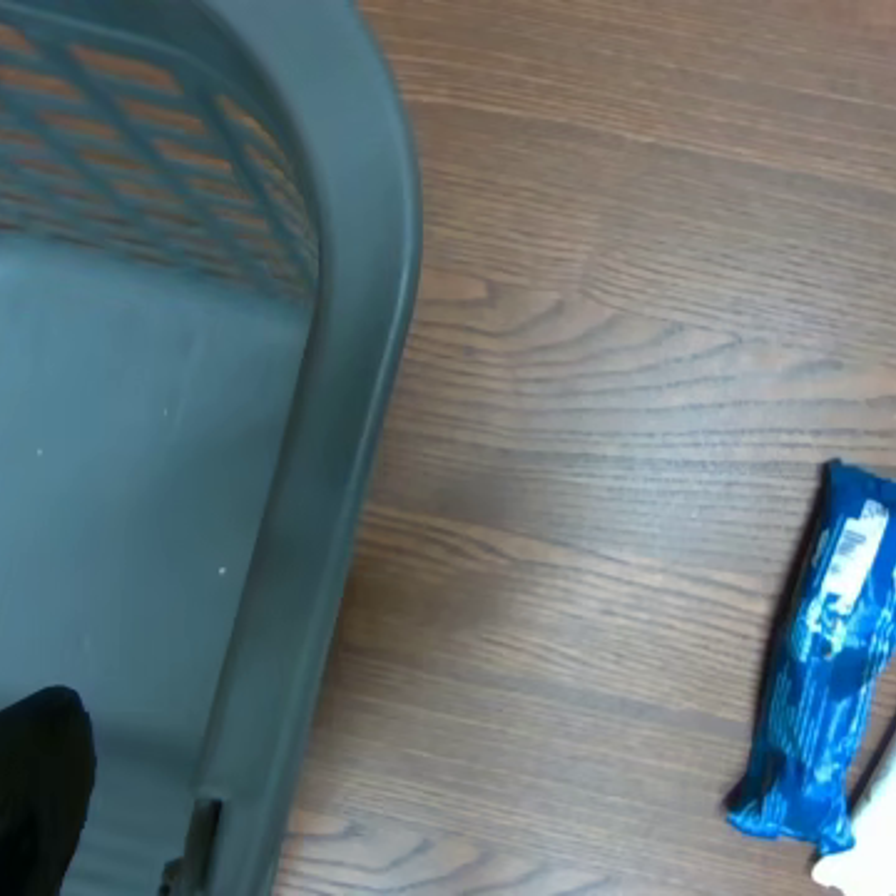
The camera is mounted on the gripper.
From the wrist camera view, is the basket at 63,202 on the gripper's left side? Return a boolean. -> True
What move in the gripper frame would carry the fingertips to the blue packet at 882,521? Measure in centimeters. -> 18.0 cm right, then 12.8 cm down, then 26.1 cm forward
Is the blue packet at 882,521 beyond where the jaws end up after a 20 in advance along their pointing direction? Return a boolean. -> False
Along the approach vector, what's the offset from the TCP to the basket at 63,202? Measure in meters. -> About 0.270 m
